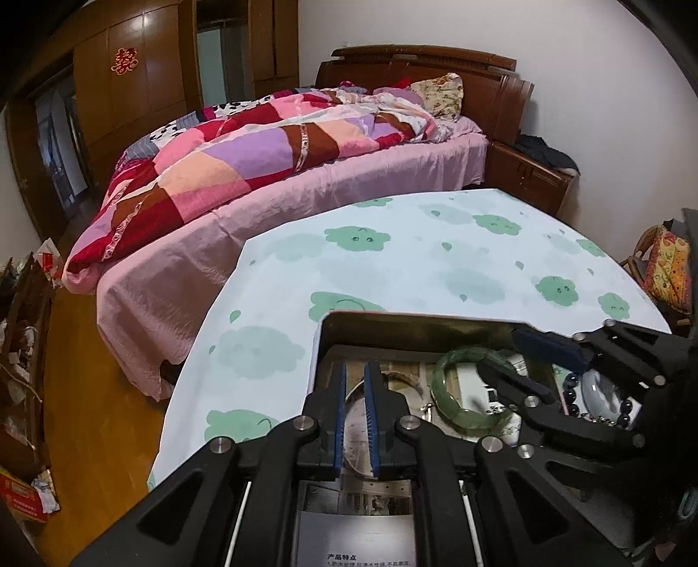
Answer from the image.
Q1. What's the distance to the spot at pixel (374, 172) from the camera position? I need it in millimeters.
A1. Around 847mm.

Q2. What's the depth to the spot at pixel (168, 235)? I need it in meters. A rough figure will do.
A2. Somewhere near 0.53m.

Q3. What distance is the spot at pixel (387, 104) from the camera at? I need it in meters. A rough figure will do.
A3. 1.10m from the camera.

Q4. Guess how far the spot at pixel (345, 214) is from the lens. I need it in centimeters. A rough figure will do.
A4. Somewhere near 30cm.

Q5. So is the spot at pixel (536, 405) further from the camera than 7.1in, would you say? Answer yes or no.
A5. No

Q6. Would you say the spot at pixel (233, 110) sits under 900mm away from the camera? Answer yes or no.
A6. No

